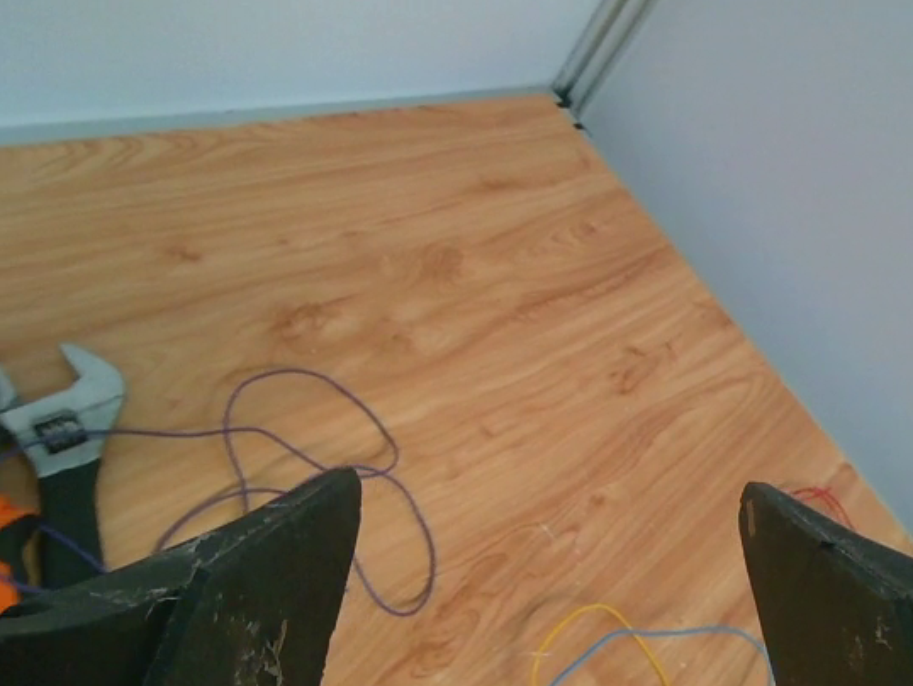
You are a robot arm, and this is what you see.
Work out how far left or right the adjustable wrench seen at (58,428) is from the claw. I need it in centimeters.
Left by 21.3 cm.

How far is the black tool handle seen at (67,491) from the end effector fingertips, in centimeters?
23.7 cm.

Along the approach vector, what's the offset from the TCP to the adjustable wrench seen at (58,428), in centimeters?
8.8 cm.

